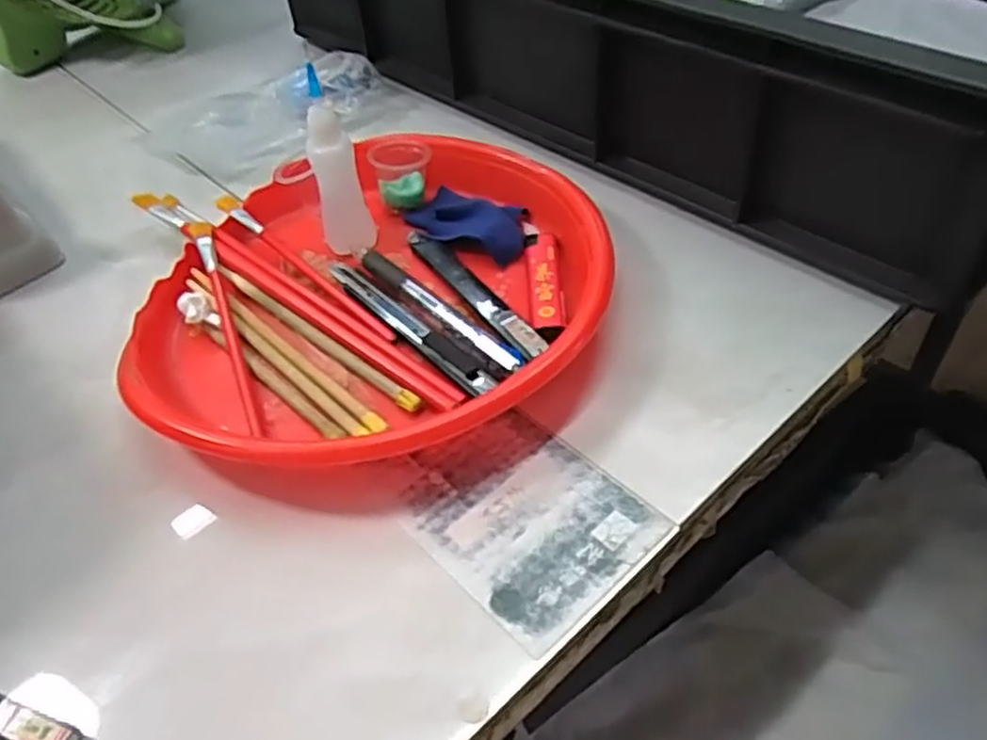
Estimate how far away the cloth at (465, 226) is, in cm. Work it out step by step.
Edge pixels: (402, 212), (524, 246)
True size parallel to the image plane ≈ 7.5 cm
Apparent size = √((524 − 402)² + (246 − 212)²) = 127 px
Focal length ≈ 750 px
Depth = focal length × true size ÷ apparent size = 750 × 7.5 ÷ 127 = 44.3 cm
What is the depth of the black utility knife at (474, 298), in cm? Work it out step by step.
Edge pixels: (413, 232), (540, 354)
True size parallel to the image plane ≈ 9.5 cm
Apparent size = √((540 − 413)² + (354 − 232)²) = 176 px
Depth = focal length × true size ÷ apparent size = 750 × 9.5 ÷ 176 = 40.5 cm
